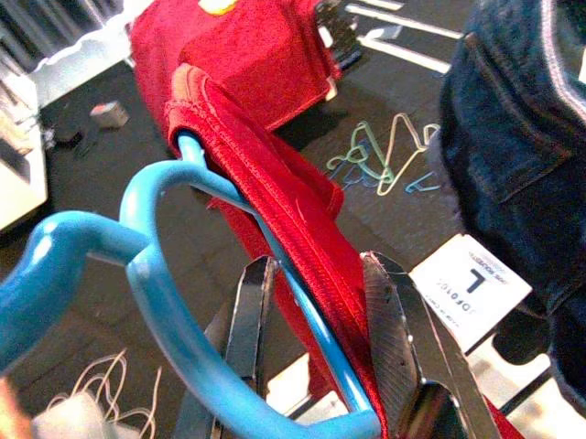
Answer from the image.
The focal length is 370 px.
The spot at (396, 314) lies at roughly 7.8 centimetres from the camera.
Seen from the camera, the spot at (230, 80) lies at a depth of 110.1 centimetres.
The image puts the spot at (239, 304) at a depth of 8.0 centimetres.
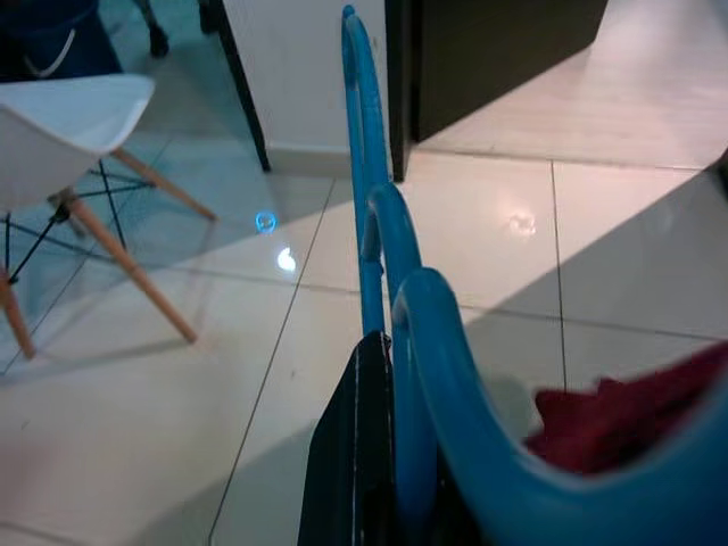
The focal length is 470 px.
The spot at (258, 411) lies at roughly 89.5 centimetres from the camera.
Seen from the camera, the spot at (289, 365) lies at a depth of 94.4 centimetres.
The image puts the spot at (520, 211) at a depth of 112.6 centimetres.
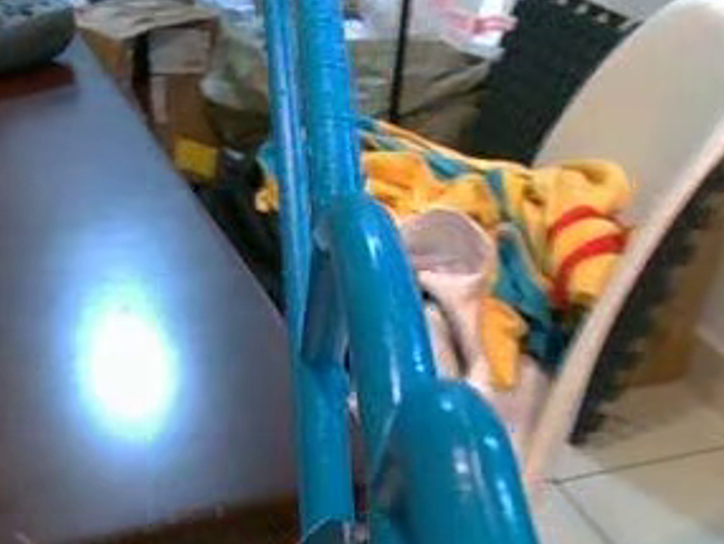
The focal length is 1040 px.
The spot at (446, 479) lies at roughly 6.4 centimetres from the camera.
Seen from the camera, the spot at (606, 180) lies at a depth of 74.6 centimetres.
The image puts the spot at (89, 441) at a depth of 37.9 centimetres.
